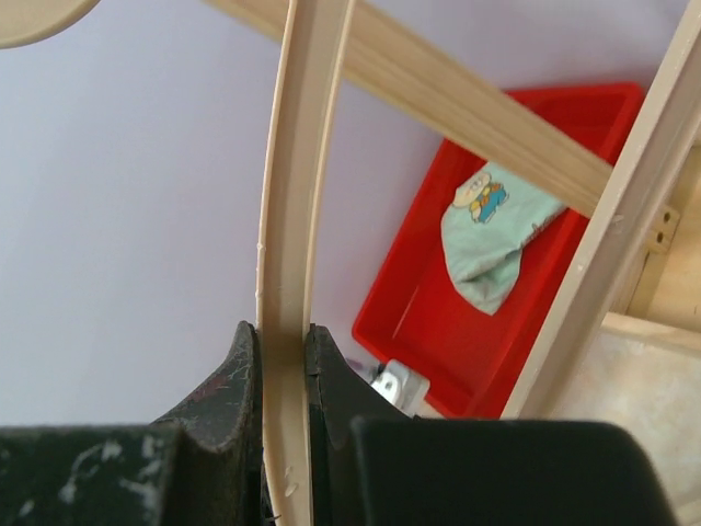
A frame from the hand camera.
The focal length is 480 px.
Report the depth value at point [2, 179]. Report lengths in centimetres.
52.7 cm.
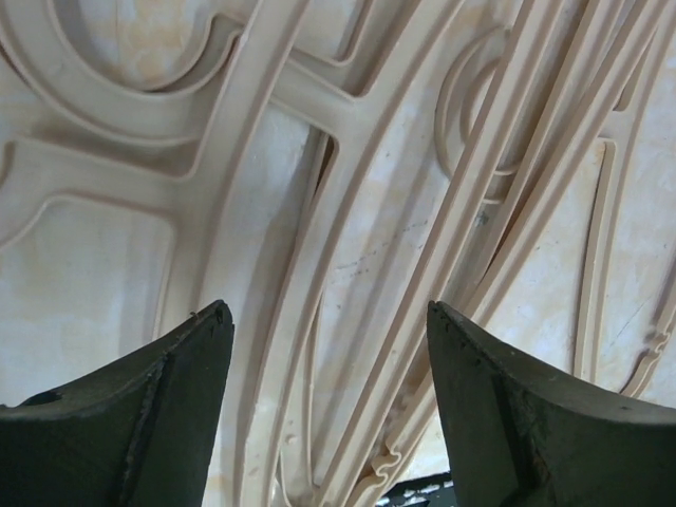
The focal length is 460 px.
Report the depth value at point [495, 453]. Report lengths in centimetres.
8.9 cm.
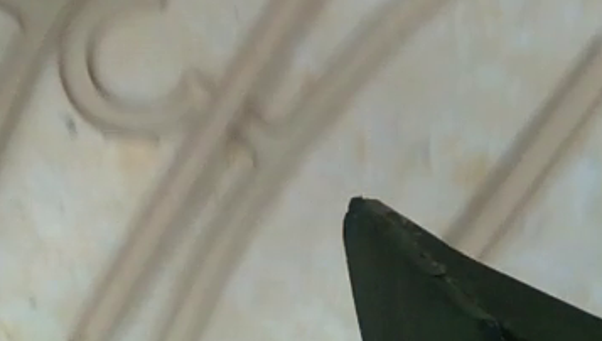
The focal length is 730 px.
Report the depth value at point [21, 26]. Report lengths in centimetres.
34.4 cm.
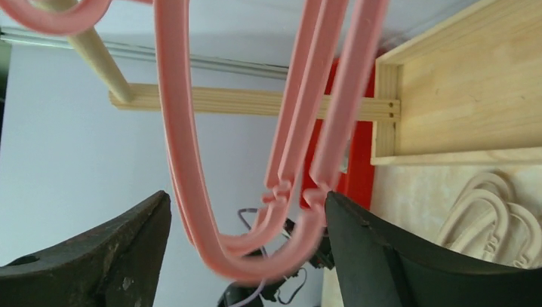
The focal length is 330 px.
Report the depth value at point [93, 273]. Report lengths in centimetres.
7.4 cm.
